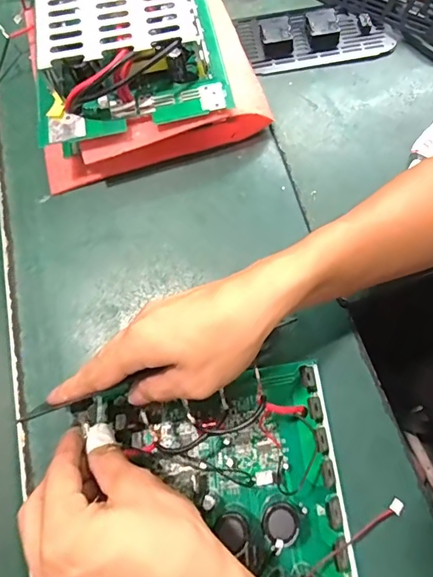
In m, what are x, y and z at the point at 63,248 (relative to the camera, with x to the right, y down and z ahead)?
(-0.143, -0.045, 0.452)

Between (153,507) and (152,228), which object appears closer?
(153,507)

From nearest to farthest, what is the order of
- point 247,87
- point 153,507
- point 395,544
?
point 153,507, point 395,544, point 247,87

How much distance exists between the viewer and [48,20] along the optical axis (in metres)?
0.385

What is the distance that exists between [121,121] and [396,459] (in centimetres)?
37.3

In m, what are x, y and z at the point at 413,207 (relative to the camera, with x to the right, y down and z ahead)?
(0.144, -0.059, 0.305)

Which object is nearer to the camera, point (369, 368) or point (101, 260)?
point (369, 368)

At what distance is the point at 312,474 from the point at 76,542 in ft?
0.582

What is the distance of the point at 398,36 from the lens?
1.493 feet

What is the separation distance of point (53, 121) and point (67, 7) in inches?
4.26

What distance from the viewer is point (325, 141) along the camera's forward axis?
17.41 inches

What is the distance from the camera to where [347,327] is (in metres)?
0.401

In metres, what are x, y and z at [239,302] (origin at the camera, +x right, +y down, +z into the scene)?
(0.016, 0.005, 0.282)

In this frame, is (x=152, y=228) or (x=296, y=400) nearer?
(x=296, y=400)

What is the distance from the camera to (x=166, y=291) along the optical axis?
432 millimetres

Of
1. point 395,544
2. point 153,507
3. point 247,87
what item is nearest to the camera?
point 153,507

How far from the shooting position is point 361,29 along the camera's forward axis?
1.508ft

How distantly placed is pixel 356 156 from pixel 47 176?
12.64 inches

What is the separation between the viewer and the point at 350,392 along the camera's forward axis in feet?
1.293

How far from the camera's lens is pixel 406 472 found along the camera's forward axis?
374 mm

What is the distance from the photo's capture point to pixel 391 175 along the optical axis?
1.392 feet

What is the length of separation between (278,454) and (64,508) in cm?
16.3

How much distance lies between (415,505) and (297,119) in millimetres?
359
